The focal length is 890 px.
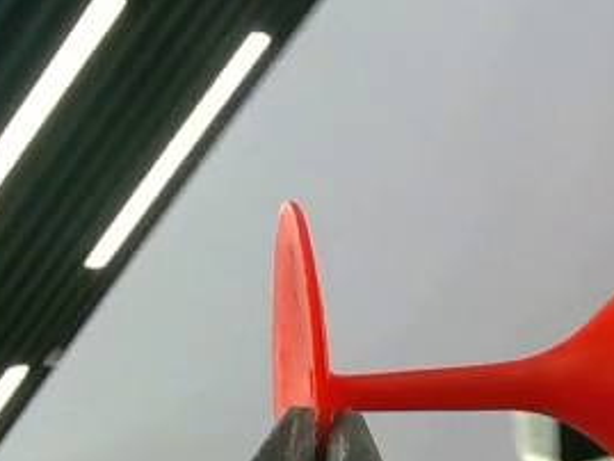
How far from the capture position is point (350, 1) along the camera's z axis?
0.797 meters

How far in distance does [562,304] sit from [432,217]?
13.4cm

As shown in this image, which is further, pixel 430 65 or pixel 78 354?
pixel 78 354

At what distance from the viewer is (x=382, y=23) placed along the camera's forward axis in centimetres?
78.9

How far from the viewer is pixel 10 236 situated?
2991 mm

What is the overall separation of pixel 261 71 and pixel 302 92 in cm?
295.0

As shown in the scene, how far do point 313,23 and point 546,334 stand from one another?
0.340 meters

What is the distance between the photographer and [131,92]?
119.13 inches

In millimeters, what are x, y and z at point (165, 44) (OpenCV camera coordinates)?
(-457, -601, 3009)

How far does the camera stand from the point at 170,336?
2.727ft

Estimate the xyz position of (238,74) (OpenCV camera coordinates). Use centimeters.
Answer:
(-26.1, -60.2, 356.7)

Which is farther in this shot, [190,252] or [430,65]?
[190,252]

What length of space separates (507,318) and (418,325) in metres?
0.077

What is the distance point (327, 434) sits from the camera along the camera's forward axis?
13.2 centimetres

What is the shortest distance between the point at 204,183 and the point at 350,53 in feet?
0.576

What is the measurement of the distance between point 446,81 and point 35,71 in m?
2.001

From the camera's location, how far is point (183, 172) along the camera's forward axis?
3.715 meters

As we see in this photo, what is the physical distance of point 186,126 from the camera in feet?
11.413

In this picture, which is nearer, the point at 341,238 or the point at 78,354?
the point at 341,238

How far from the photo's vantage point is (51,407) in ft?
2.835

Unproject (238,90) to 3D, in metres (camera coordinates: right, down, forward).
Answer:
(-0.269, -0.555, 3.661)
